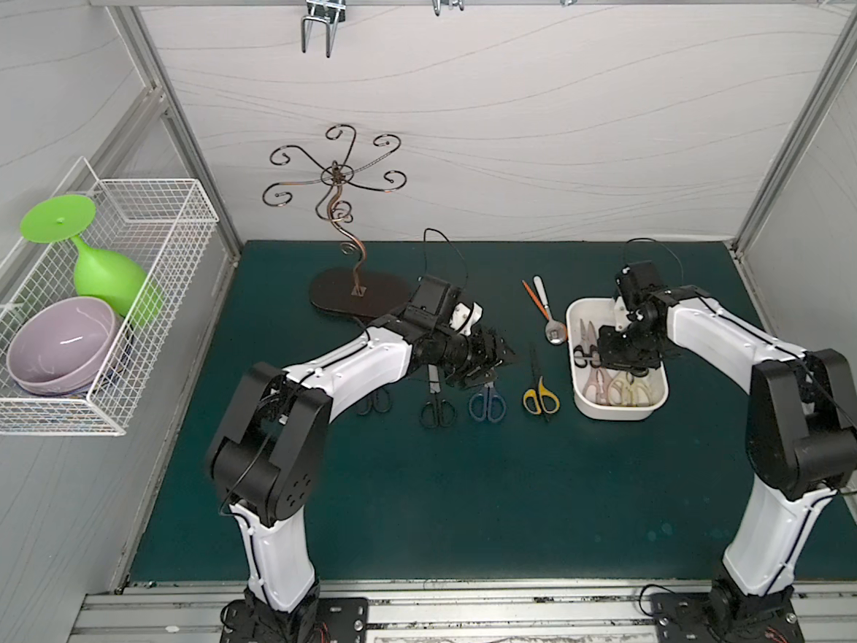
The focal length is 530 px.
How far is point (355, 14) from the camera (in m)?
0.875
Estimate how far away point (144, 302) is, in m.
0.640
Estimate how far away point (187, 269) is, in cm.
74.7
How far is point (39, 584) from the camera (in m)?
0.697
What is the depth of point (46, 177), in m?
0.714
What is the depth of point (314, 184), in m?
0.887
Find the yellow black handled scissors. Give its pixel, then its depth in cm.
(540, 399), 97.7 cm
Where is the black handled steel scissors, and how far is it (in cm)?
(439, 411), 96.0 cm
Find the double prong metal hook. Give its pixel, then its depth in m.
(327, 6), 0.798 m
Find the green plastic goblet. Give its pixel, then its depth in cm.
(102, 273), 64.6 cm
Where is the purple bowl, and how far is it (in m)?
(58, 349), 0.631 m
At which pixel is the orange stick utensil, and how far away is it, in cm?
(528, 289), 116.2 cm
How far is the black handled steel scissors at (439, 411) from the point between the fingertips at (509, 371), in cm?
15.8
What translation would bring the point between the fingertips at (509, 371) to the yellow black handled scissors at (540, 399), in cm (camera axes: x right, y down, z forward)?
6.3, 6.2, 8.0
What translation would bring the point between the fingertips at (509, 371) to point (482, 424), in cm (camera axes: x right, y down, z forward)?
-4.3, 10.3, 6.0
